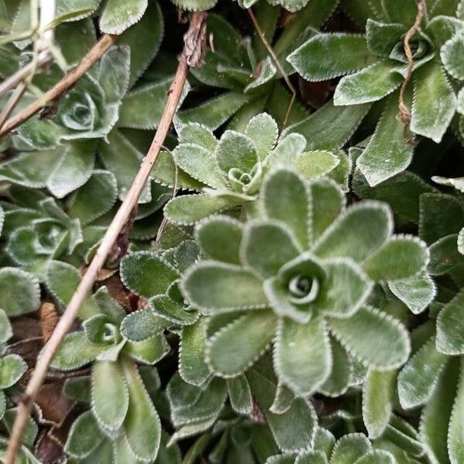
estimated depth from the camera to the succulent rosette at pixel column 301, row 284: 199 mm
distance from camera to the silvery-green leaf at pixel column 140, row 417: 235 mm
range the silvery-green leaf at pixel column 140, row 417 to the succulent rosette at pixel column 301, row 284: 63 mm
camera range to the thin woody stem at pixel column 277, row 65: 243 mm
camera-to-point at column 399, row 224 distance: 240 mm
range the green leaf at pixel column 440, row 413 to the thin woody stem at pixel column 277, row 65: 98 mm
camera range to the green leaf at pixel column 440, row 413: 229 mm
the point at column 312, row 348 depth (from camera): 193 mm
